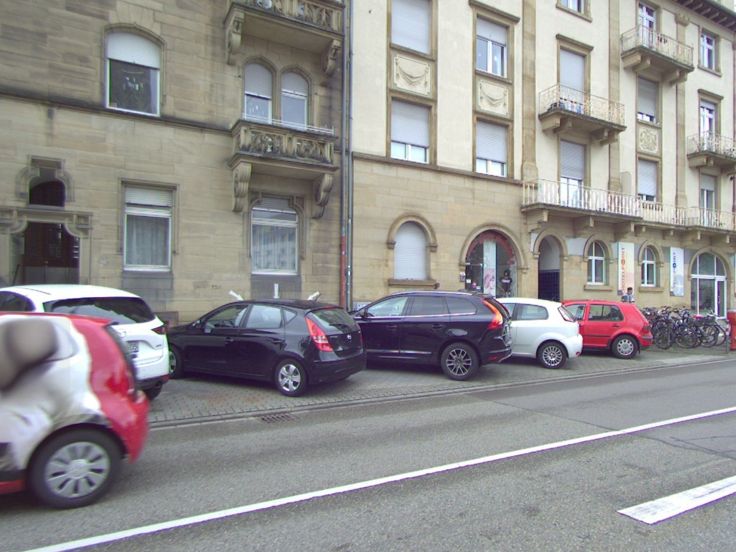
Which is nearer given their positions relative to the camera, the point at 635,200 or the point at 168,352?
the point at 168,352

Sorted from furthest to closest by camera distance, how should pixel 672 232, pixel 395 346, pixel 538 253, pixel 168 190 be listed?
1. pixel 672 232
2. pixel 538 253
3. pixel 168 190
4. pixel 395 346

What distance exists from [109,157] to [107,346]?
9815 millimetres

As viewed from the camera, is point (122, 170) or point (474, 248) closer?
point (122, 170)

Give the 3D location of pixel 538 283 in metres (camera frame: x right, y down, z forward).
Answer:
(7.15, 0.28, 20.57)

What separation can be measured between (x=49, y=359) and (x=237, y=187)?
9.60 metres

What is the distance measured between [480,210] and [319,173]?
21.5 feet

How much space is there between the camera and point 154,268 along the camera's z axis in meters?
13.0

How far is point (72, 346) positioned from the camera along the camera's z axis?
391cm

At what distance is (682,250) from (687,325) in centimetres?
1088

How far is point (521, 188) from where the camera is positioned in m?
18.7

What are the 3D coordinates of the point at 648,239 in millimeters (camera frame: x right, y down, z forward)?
(12900, -1612, 22239)

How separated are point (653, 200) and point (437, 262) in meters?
12.2

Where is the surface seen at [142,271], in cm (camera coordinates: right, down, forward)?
(-553, -9, 1271)

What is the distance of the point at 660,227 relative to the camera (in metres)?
22.6

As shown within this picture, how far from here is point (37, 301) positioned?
6.65 meters

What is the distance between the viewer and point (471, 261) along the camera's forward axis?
22.0 m

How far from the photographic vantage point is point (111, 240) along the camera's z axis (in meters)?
12.4

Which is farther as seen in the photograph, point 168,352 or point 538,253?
point 538,253

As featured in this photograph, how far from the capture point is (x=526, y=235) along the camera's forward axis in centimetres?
1869

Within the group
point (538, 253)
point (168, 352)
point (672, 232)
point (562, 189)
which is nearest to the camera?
point (168, 352)

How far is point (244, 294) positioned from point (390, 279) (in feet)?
15.1

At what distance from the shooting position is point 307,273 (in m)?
14.7
